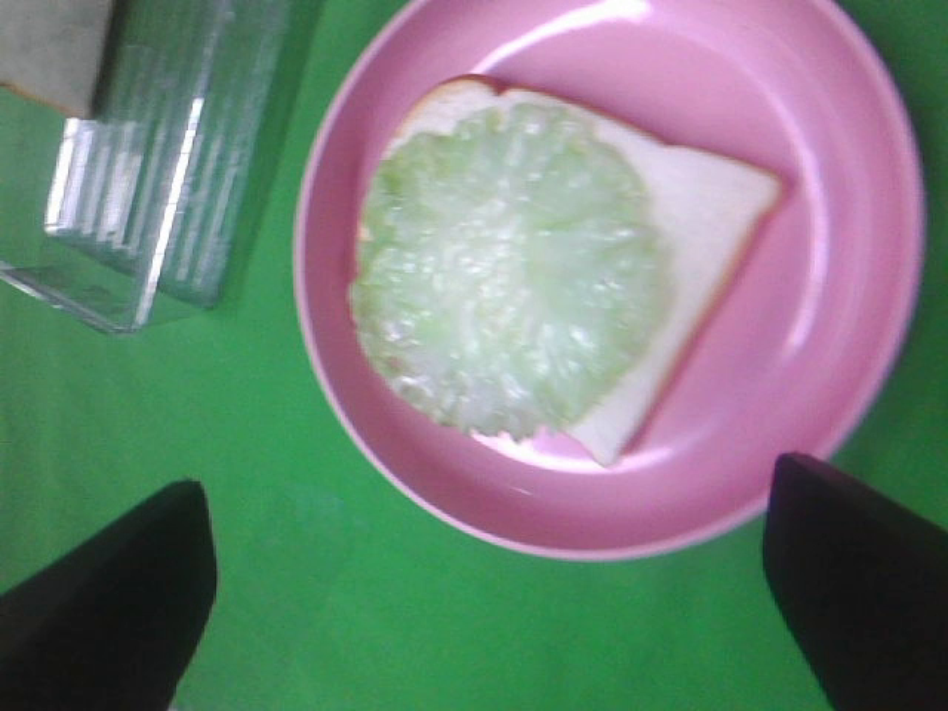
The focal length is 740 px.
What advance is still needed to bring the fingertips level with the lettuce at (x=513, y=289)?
0.139 m ahead.
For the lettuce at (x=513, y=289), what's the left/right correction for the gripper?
It's 0.016 m right.
